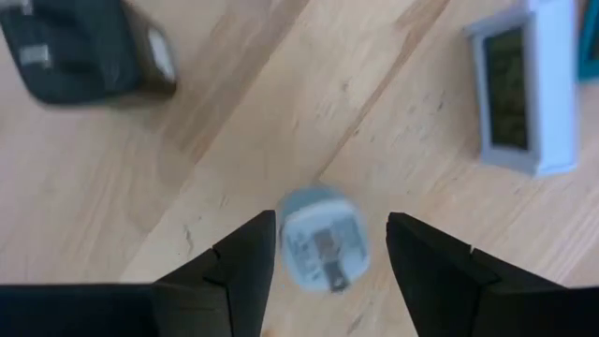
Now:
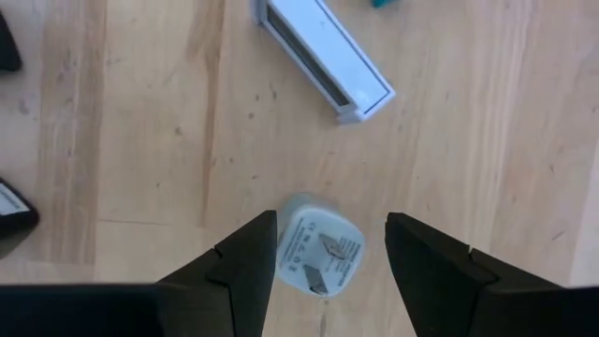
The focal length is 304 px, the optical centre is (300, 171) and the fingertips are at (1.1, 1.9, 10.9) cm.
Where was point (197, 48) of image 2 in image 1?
[407, 23]
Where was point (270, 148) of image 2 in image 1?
[409, 147]
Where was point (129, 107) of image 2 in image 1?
[314, 41]
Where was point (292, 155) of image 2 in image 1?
[423, 164]
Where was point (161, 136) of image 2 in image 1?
[327, 84]
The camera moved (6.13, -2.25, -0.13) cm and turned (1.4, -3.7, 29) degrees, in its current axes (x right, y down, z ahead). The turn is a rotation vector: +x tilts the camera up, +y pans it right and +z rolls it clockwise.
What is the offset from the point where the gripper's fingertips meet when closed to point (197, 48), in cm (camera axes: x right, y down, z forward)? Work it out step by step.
In image 1: (407, 23)
Lens distortion: small
Corrected for the turn = (407, 23) rotated by (-1.4, 3.7, -29) degrees = (343, -9)
Parallax in x = 343 - 197 = 146 px
Pixels from centre = 343 - 300 = 43 px
Depth = (focal length · move right - pixels from centre · move ahead) / parallax = (304 · 6.13 - 43 · (-0.13)) / 146 = (1863.52 - (-5.59)) / 146 = 1869.11 / 146 = 12.8 cm
Right of the camera = (x - centre x) · depth / focal length = (197 - 300) · 12.8 / 304 = -4.3 cm
Down from the camera = (y - centre y) · depth / focal length = (48 - 171) · 12.8 / 304 = -5.2 cm
Offset = (right, down, depth) - fingertips = (-4.3, -5.2, 12.8) - (1.1, 1.9, 10.9) = (-5.4, -7.1, 1.9) cm
Is that point where the fingertips would close? no
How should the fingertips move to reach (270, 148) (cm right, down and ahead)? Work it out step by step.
In image 1: (409, 147)
Lens distortion: small
Corrected for the turn = (409, 147) rotated by (-1.4, 3.7, -29) degrees = (406, 98)
Parallax in x = 406 - 270 = 136 px
Pixels from centre = 406 - 300 = 106 px
Depth = (focal length · move right - pixels from centre · move ahead) / parallax = (304 · 6.13 - 106 · (-0.13)) / 136 = (1863.52 - (-13.78)) / 136 = 1877.3 / 136 = 13.8 cm
Right of the camera = (x - centre x) · depth / focal length = (270 - 300) · 13.8 / 304 = -1.4 cm
Down from the camera = (y - centre y) · depth / focal length = (148 - 171) · 13.8 / 304 = -1.0 cm
Offset = (right, down, depth) - fingertips = (-1.4, -1.0, 13.8) - (1.1, 1.9, 10.9) = (-2.5, -2.9, 2.9) cm
Is that point where the fingertips would close? no
